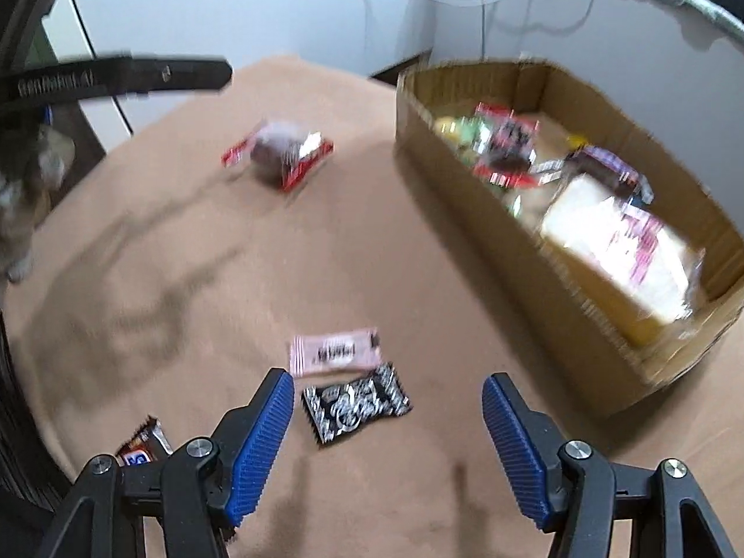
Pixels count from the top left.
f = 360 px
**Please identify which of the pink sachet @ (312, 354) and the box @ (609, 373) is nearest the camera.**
the box

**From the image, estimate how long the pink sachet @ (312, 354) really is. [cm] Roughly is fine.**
5 centimetres

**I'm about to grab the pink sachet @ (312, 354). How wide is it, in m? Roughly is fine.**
0.02 metres

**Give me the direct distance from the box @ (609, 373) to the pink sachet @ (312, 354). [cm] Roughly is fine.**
15 centimetres

